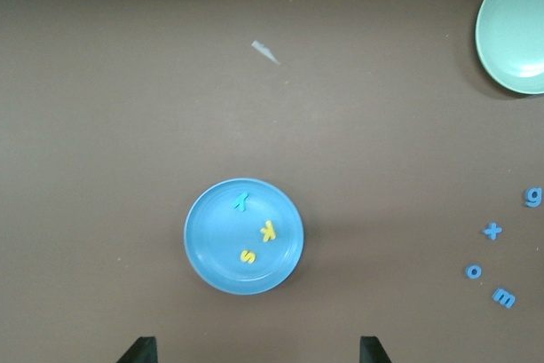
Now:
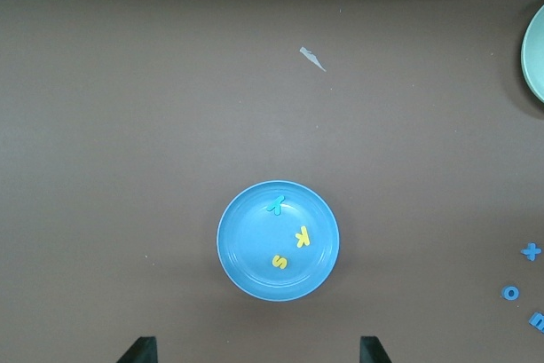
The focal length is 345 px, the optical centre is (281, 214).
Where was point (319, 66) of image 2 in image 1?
[272, 59]
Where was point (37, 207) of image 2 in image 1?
[7, 218]
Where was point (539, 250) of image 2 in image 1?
[499, 229]
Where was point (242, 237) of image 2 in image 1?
[210, 235]
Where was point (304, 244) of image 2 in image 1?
[270, 238]
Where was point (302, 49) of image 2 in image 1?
[254, 43]
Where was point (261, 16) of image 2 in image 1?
[210, 11]
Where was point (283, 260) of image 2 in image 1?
[251, 255]
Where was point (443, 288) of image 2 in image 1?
[408, 272]
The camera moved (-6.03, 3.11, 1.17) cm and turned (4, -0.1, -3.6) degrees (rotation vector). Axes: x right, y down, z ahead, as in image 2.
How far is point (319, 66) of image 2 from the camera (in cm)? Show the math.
Match in image 1: (272, 59)
Lens distortion: small
Corrected for the turn = (272, 59) rotated by (-4, 0.1, 3.6) degrees = (282, 87)
Shift in x = 282 - 319 = -37 px
Pixels from centre = 282 - 281 = 1 px
Depth = (focal length · move right - pixels from centre · move ahead) / shift = (345 · (-6.03) - 1 · 1.17) / (-37) = (-2080.35 - 1.17) / (-37) = -2081.52 / (-37) = 56.3 cm
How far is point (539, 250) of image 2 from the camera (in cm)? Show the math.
Match in image 1: (499, 229)
Lens distortion: small
Corrected for the turn = (499, 229) rotated by (-4, 0.1, 3.6) degrees = (499, 267)
Shift in x = 499 - 539 = -40 px
Pixels from centre = 499 - 281 = 218 px
Depth = (focal length · move right - pixels from centre · move ahead) / shift = (345 · (-6.03) - 218 · 1.17) / (-40) = (-2080.35 - 255.06) / (-40) = -2335.41 / (-40) = 58.4 cm
